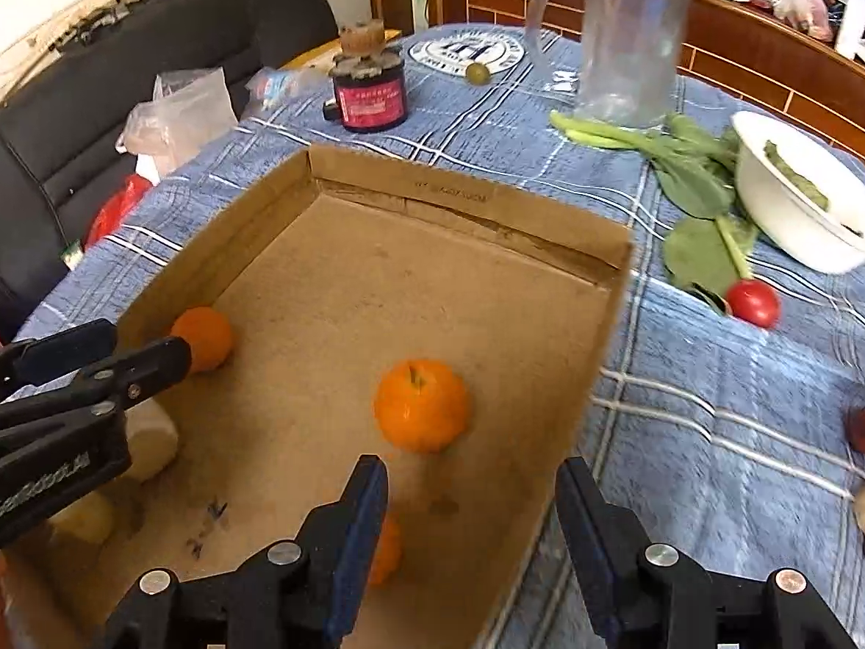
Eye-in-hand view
For the white bowl and the orange located at (420,404), which is farther from the camera? the white bowl
Wider than 3 inches? I mean the orange located at (420,404). no
